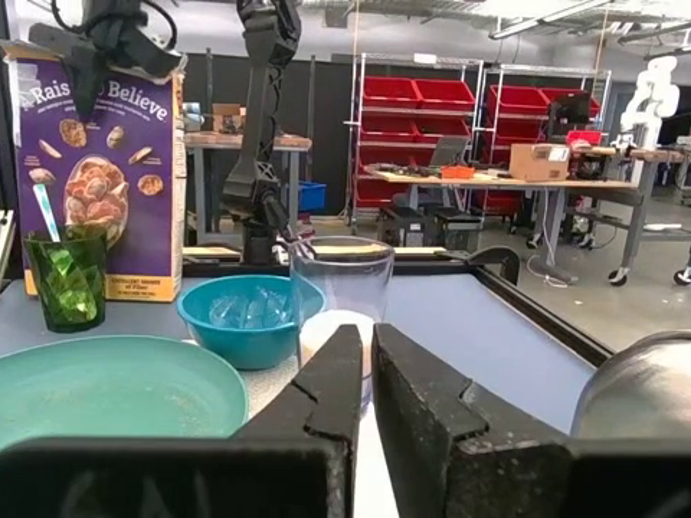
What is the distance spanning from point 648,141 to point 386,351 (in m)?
3.554

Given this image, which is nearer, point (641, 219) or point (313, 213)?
point (641, 219)

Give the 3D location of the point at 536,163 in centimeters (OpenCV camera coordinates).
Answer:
(118.5, -59.9, 296.8)

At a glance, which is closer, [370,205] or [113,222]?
[113,222]

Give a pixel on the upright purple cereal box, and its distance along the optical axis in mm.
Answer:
(94, 170), 532 mm

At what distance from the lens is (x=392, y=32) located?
4552 millimetres

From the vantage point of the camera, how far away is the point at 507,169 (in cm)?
345.4

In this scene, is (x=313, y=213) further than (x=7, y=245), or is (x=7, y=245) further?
(x=313, y=213)

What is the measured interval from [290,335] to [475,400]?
14.18 inches

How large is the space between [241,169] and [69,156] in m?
0.231

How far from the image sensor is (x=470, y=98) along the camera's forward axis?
12.848 feet

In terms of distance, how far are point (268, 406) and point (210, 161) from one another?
9.532ft

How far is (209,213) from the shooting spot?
111.63 inches

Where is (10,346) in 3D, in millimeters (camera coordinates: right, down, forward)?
(-352, 91, 462)

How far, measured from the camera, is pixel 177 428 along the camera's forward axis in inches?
13.75

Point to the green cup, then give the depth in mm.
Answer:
[66, 281], 443 mm

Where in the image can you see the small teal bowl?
(251, 320)

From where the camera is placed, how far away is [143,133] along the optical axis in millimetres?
536

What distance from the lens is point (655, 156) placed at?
9.670ft

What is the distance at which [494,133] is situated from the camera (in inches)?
158.29
